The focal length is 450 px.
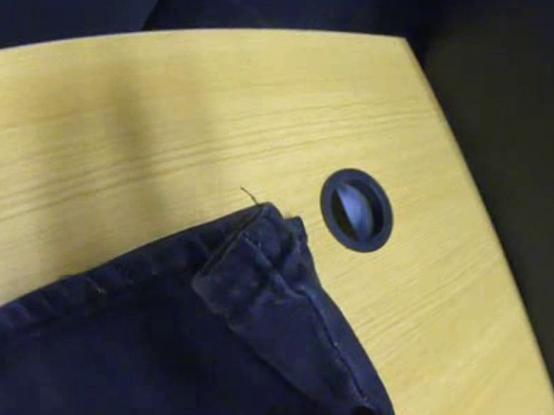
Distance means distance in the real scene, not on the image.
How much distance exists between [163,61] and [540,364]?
0.395 meters

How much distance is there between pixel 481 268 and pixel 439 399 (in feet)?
0.404

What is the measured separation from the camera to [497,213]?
0.302 m

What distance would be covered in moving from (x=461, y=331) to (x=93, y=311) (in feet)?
0.796

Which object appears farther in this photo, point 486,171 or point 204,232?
point 486,171

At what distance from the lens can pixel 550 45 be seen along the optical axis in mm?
224

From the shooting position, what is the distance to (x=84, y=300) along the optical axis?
171 millimetres

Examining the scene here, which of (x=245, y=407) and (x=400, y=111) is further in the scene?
(x=400, y=111)

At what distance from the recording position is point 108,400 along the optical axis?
15.7 cm

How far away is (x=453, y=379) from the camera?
263mm

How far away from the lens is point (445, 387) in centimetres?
25.8

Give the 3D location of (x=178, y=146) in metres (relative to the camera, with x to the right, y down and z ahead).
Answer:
(-0.053, -0.037, 0.231)

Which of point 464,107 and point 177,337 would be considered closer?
point 177,337

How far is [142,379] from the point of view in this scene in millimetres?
167

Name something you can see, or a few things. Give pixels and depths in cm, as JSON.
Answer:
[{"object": "dark jeans", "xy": [131, 394], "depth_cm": 16.2}]

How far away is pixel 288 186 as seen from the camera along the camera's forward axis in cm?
25.6

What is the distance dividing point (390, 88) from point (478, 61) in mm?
81

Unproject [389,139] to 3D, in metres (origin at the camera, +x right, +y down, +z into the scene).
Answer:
(0.081, -0.058, 0.316)
